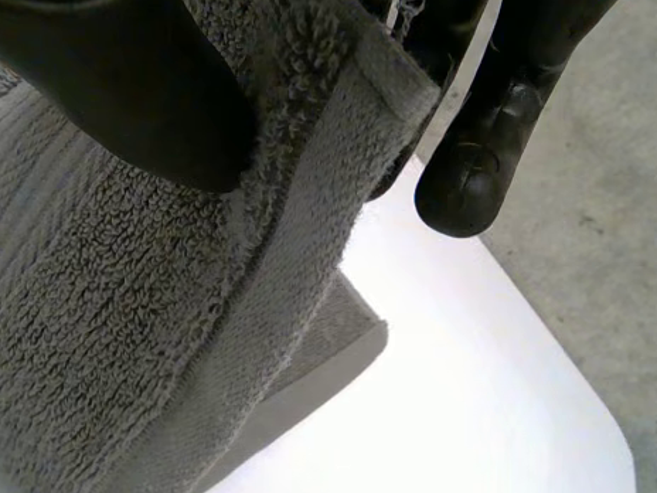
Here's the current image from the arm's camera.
Q1. Camera-to-point at (455, 492) range? In cm, please. Round it.
A1. 36

Q2. Depth reading at the point at (552, 492)? In cm, please. Round it.
A2. 46

Q3. What's the straight distance from the point at (560, 213) over to the point at (552, 250)? In cm, please. Round it.
A3. 4

Q4. Out of the point at (552, 250) and the point at (540, 483), which one is the farther away?
A4. point at (552, 250)

Q5. Tell me the distance from the viewpoint to the point at (585, 126). In cm, please. Round it.
A5. 61

Q6. Need depth of the point at (560, 213) from the camera. In cm, please. Round it.
A6. 64

Q7. The point at (569, 343): more than 200 cm from the lens or not? Answer yes or no.
A7. No

